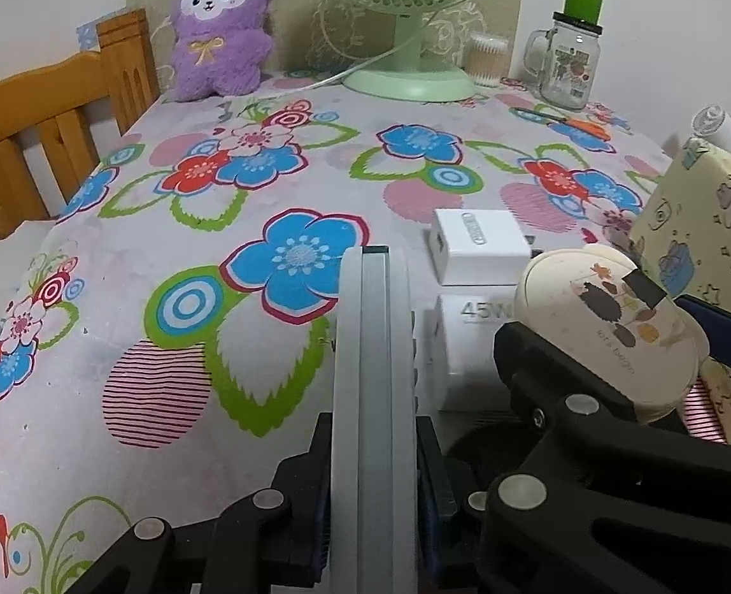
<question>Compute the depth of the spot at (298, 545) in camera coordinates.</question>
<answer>The depth is 2.4 inches.</answer>
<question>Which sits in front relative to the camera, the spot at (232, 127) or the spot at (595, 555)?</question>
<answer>The nearer one is the spot at (595, 555).</answer>
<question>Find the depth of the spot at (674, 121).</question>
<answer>Around 23.8 inches.</answer>
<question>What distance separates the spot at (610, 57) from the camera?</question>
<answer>Approximately 20.3 inches.</answer>
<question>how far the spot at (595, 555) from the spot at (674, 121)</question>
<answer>38.2 inches</answer>
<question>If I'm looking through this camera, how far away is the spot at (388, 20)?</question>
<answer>Looks like 18.8 inches.</answer>
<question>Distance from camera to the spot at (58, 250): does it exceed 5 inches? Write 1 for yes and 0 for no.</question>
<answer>1</answer>
